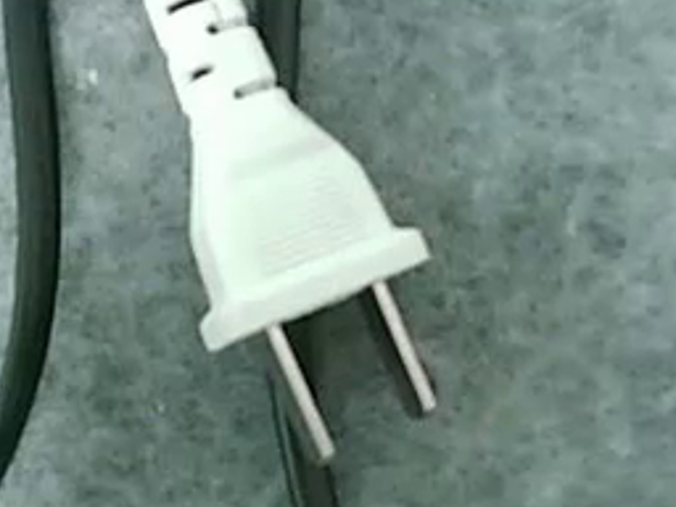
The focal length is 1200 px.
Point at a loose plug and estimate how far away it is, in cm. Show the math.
Location: (283, 233)
Endpoints: (189, 224), (376, 192)
Size in the image = √((376 - 189)² + (224 - 192)²) = 190 px
Actual size ≈ 1.7 cm
Distance from the camera = focal length · actual size / size in the image = 1200 · 1.7 / 190 = 10.7 cm
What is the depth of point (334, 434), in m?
0.12
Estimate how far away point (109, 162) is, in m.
0.12
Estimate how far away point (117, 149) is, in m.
0.12
